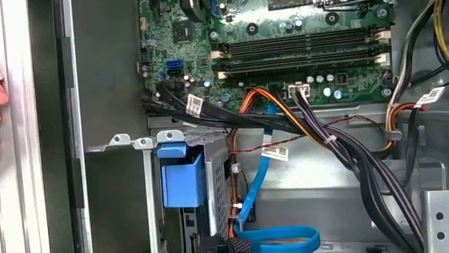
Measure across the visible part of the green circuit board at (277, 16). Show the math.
True span ≈ 24.8 cm
Endpoints: (140, 23), (392, 11)
Apparent span = sqrt((392 - 140)^2 + (23 - 11)^2) = 252 px
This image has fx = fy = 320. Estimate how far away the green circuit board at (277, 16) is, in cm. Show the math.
Depth = focal length * true span / apparent span = 320 * 24.8 / 252 = 31.5 cm
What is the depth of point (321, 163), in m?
0.330
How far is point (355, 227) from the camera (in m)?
0.325
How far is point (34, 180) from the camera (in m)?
0.423
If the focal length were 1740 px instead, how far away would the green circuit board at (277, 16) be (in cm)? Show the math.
Depth = focal length * true span / apparent span = 1740 * 24.8 / 252 = 171.2 cm
